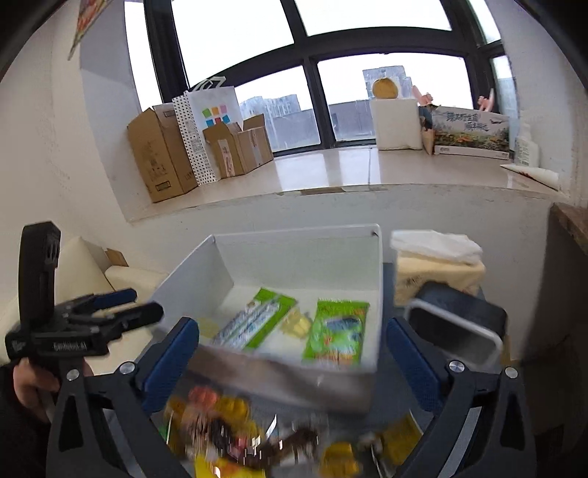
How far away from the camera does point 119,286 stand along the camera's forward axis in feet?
3.182

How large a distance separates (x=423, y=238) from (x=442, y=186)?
180 millimetres

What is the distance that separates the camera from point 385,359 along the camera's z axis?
24.3 cm

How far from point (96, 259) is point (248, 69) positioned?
4.370ft

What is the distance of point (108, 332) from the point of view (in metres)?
0.112

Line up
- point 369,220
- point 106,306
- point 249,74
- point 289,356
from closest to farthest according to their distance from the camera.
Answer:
point 106,306 → point 289,356 → point 369,220 → point 249,74

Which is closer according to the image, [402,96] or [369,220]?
[369,220]

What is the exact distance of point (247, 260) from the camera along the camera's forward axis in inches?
15.53

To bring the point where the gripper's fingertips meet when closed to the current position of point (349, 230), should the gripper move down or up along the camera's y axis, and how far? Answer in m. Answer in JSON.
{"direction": "up", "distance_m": 0.069}

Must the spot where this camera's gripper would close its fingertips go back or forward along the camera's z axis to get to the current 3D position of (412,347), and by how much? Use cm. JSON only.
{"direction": "back", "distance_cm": 5.0}

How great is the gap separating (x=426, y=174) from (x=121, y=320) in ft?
1.772

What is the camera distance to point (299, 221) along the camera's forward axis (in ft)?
1.615

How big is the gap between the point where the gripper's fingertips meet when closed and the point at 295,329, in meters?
0.196

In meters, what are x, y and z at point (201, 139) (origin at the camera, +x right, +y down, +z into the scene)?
(-0.334, -0.431, 0.724)

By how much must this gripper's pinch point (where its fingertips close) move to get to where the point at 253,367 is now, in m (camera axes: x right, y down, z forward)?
(-0.033, 0.062, 0.048)

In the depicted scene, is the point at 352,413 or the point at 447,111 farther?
the point at 447,111

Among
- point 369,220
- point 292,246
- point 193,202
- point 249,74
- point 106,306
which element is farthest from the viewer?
point 249,74

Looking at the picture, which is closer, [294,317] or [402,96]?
[294,317]

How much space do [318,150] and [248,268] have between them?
679mm

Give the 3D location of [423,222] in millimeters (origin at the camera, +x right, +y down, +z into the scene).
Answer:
(266, -63, 391)

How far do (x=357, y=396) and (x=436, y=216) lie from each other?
369 mm

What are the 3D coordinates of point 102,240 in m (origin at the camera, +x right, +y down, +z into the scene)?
(-1.074, -0.078, 0.962)

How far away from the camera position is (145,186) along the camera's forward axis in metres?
0.825

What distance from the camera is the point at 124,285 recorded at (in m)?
0.922

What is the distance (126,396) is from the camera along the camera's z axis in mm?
48

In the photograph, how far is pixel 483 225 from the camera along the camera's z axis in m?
0.335

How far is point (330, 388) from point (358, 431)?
8.8 centimetres
